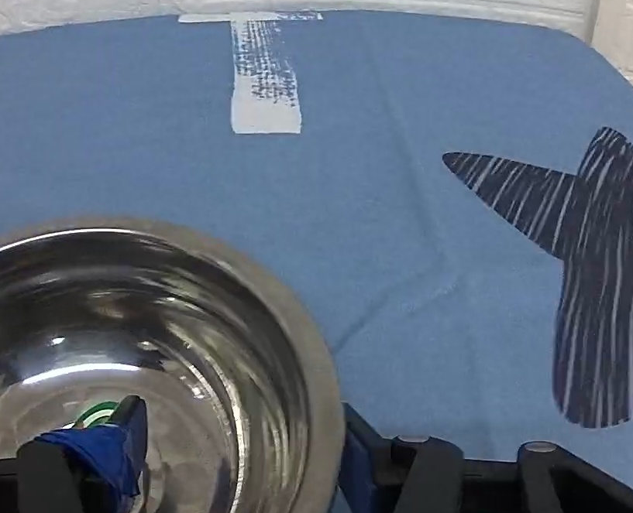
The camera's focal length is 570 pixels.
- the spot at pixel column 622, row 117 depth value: 13.9in
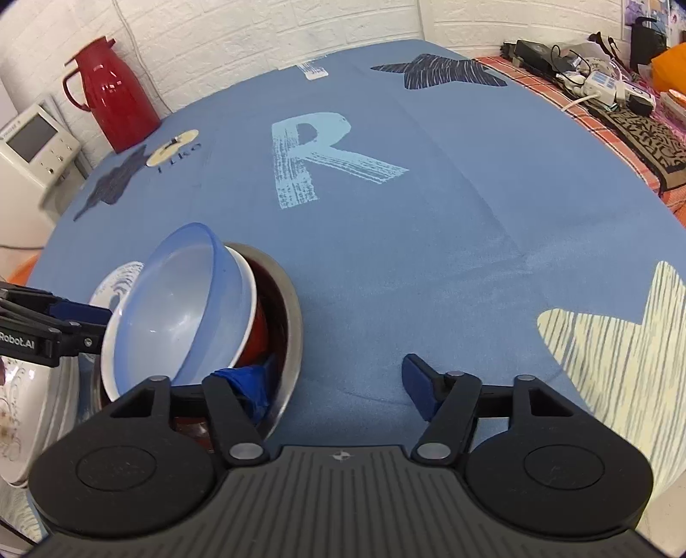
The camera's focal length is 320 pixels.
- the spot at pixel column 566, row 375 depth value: 5.5in
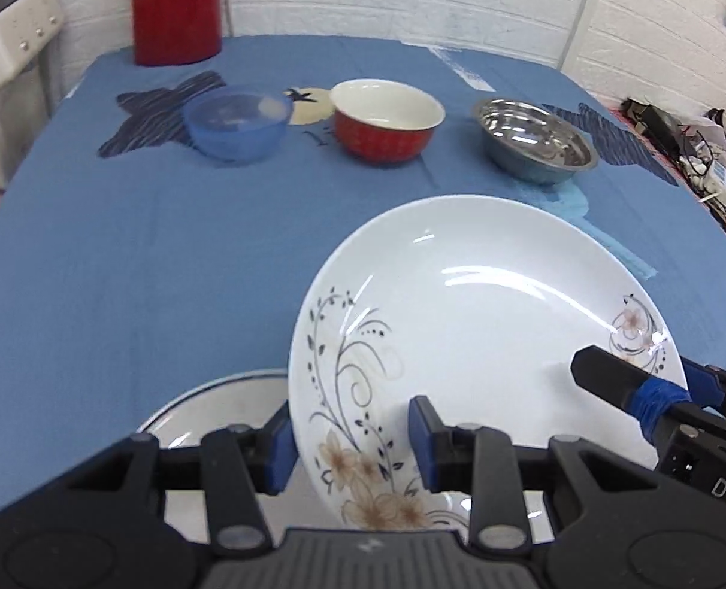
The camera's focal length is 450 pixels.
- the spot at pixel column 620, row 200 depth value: 18.1in
